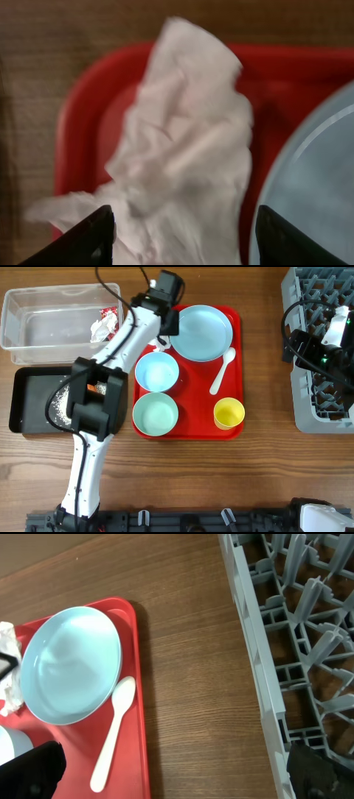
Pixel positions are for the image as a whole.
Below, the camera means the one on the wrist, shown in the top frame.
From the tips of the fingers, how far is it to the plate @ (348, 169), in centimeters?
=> 9.2 cm.
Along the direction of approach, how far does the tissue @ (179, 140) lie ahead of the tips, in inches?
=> 1.2 in.
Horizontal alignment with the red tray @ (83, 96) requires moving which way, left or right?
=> Left.
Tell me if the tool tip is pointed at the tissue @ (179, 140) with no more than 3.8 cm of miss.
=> Yes.
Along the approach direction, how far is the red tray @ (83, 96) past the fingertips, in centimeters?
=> 4.4 cm.
